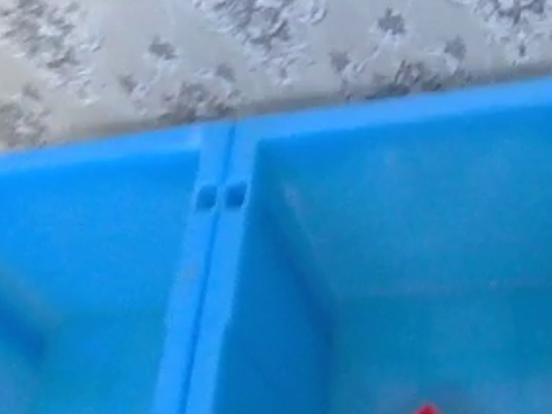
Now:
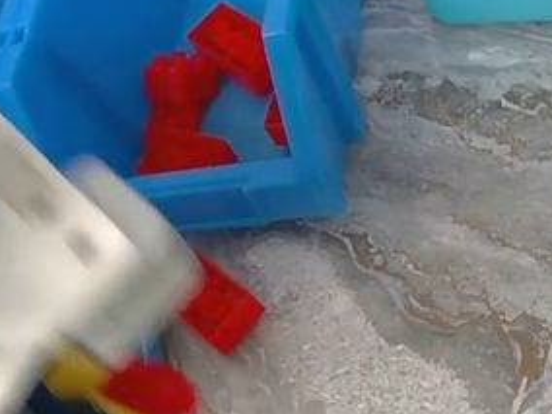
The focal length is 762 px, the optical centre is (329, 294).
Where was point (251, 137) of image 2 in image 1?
out of view
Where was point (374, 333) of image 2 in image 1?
out of view
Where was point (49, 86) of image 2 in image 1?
out of view
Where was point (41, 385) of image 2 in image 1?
out of view
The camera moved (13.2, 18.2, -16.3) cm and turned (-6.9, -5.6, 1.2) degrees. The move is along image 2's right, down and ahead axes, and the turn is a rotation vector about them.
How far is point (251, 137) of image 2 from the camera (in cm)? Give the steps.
Match in image 1: out of view, so can't triangulate
Estimated depth: about 43.7 cm
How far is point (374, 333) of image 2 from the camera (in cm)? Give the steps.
Match in image 1: out of view, so can't triangulate
Estimated depth: about 36.2 cm
